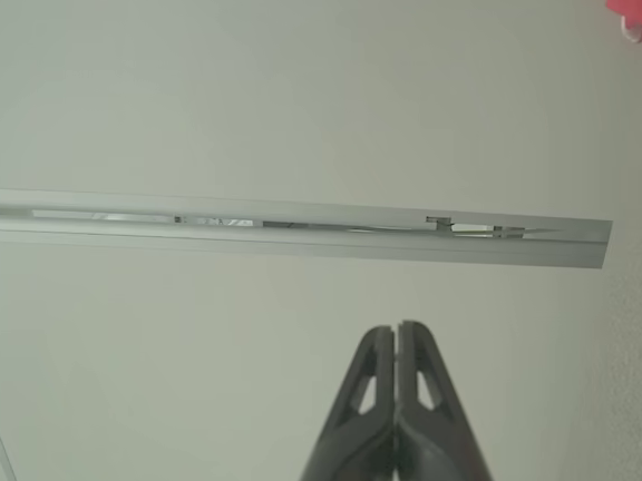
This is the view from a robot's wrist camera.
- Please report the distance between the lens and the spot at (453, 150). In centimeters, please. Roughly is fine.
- The spot at (453, 150) sits about 72 centimeters away.
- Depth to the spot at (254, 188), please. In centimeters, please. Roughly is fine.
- Roughly 78 centimeters.
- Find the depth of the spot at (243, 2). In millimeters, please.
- Maybe 707 millimeters.
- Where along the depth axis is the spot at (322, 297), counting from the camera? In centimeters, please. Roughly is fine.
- It's roughly 81 centimeters from the lens.
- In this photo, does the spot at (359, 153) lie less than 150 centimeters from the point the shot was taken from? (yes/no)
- yes
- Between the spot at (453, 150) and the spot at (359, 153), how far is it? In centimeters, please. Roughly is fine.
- Roughly 12 centimeters.
